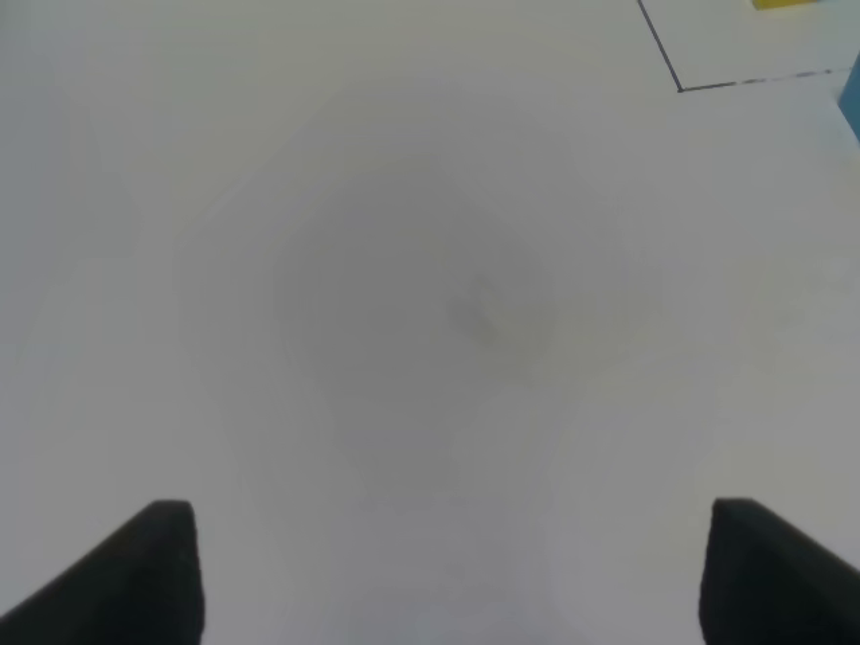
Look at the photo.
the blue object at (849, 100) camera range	48.1 centimeters.
